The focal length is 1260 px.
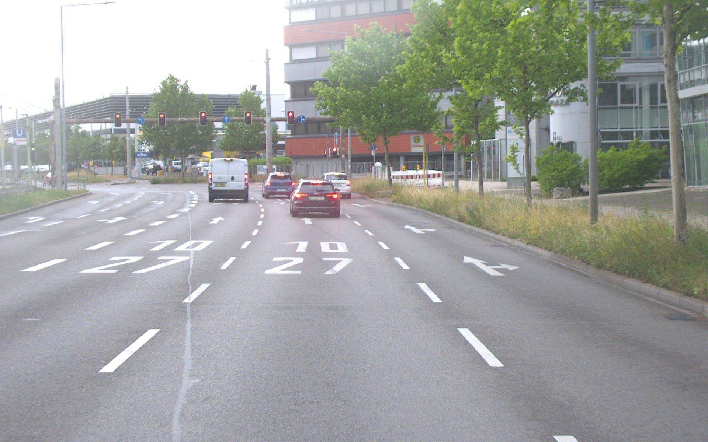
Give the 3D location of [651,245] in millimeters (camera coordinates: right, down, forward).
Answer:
(4945, 476, 20881)

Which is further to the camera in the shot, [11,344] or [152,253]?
[152,253]

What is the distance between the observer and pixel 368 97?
7303cm

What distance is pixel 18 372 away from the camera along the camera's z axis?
33.9 feet

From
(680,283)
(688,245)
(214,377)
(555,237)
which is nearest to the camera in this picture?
(214,377)

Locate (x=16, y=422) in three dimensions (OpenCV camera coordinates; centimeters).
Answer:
(-220, 134, 829)

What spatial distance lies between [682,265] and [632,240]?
3144 millimetres

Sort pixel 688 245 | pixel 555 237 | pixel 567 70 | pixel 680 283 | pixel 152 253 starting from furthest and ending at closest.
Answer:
pixel 567 70 > pixel 555 237 > pixel 152 253 > pixel 688 245 > pixel 680 283

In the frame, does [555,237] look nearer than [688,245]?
No

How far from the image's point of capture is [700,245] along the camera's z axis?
62.3 feet

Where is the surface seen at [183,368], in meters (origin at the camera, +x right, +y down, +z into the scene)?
(-1.44, 1.29, 10.83)

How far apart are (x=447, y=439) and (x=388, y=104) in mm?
66003

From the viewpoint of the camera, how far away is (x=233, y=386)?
9812 mm

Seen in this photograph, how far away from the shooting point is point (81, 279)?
66.0 feet

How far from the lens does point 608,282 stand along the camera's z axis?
20393 mm

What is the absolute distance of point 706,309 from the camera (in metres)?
15.7

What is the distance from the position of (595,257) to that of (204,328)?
10766mm

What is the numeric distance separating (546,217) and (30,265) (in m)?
14.5

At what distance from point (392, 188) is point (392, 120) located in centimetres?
406

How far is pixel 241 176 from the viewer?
6379 cm

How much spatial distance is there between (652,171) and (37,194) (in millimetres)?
29974

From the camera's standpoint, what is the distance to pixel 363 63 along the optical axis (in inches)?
2918

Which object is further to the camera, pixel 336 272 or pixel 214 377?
pixel 336 272
